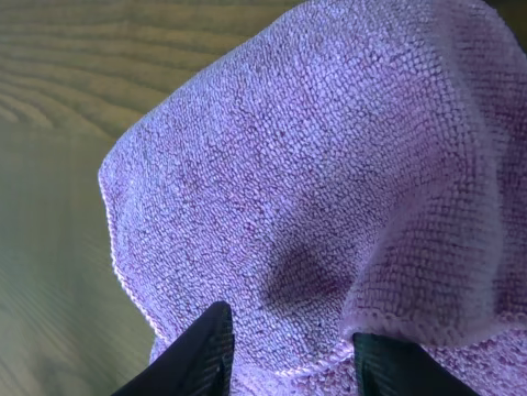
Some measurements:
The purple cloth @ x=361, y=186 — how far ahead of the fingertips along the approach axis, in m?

Roughly 0.027 meters

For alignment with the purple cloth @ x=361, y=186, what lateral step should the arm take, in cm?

2.2 centimeters right

